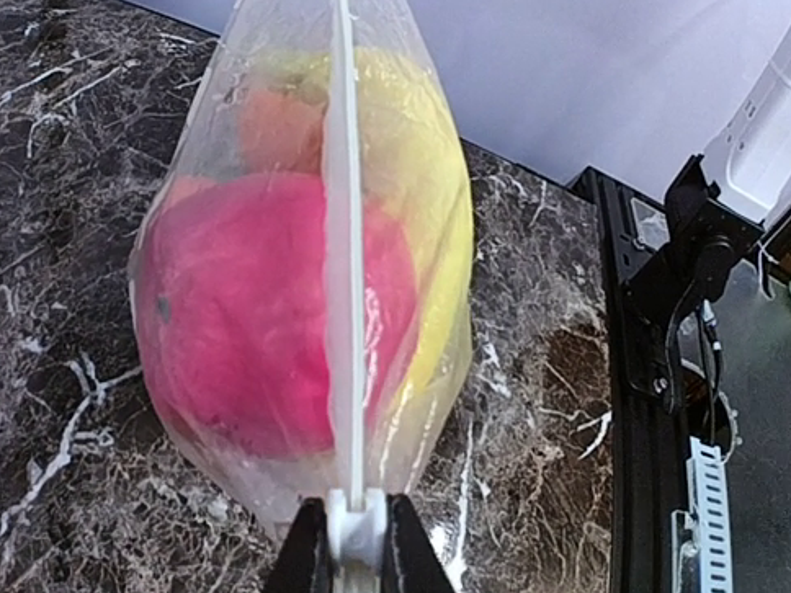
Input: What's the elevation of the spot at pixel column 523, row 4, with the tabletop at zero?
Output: 136 millimeters
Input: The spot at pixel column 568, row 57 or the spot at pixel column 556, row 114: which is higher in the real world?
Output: the spot at pixel column 568, row 57
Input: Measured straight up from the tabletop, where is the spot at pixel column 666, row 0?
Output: 217 millimeters
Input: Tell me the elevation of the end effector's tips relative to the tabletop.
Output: 190 millimeters
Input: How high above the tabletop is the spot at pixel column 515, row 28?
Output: 107 millimeters
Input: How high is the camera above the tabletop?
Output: 288 millimeters
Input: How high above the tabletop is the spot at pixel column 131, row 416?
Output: 0 millimeters
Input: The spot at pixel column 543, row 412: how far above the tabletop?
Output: 0 millimeters
